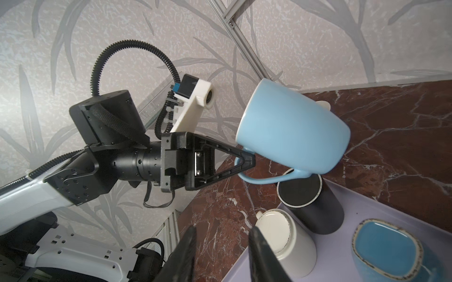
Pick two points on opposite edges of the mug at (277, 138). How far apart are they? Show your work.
Physical size ~ 10.8 cm
Opposite edges: (239, 123), (338, 162)
Apparent size = sqrt((338 - 239)**2 + (162 - 123)**2) = 106 px
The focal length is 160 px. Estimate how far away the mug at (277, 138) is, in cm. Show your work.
Distance from the camera = focal length * physical size / apparent size = 160 * 10.8 / 106 = 16.3 cm
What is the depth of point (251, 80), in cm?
77.2
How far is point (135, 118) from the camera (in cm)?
21.5
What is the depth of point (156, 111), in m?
0.646
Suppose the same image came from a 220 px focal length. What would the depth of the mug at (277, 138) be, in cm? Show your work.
Distance from the camera = focal length * physical size / apparent size = 220 * 10.8 / 106 = 22.4 cm
